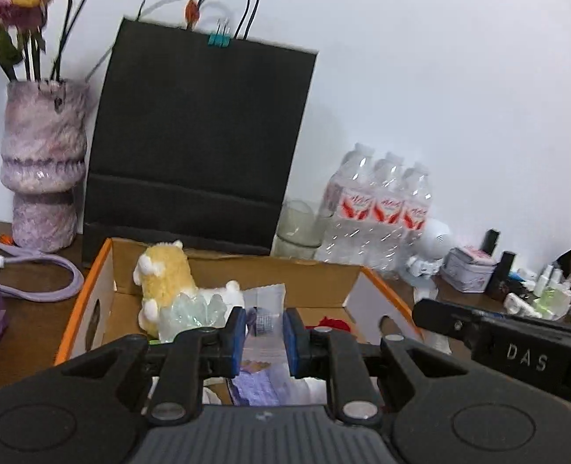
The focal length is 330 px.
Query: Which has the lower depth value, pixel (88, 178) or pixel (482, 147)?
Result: Should be pixel (88, 178).
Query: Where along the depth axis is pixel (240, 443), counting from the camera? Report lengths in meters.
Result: 0.049 metres or so.
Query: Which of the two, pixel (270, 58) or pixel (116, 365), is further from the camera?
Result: Pixel (270, 58) is further away.
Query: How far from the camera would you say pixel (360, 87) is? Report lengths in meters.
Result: 0.508 metres, roughly.
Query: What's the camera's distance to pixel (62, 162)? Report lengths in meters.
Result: The depth is 0.350 metres.
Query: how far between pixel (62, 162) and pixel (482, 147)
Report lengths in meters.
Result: roughly 0.775 metres
